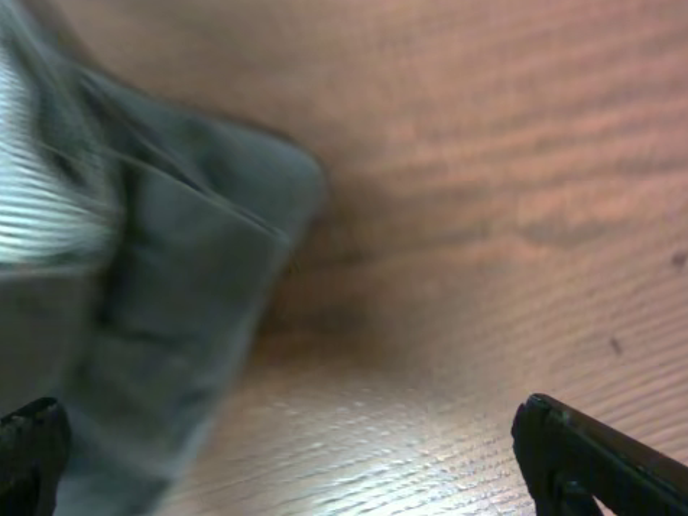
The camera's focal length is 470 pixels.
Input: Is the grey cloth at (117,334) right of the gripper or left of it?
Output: left
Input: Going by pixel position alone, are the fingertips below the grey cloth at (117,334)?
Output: yes
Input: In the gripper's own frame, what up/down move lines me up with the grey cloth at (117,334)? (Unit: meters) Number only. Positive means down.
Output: 0.024
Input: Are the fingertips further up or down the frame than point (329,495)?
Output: up
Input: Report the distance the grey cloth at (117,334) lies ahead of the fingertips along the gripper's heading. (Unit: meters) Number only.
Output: 0.064
